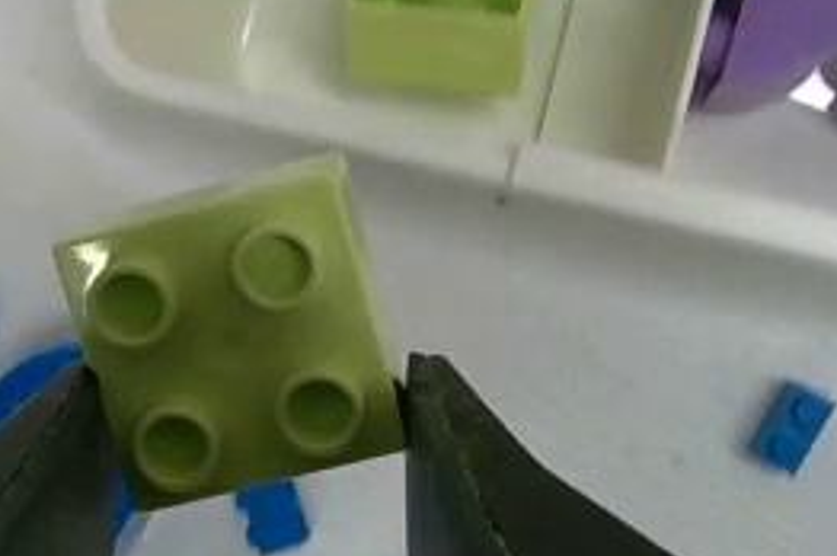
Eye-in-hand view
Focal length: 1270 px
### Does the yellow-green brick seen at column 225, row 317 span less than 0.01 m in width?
No.

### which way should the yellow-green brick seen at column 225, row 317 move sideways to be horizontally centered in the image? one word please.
Right.

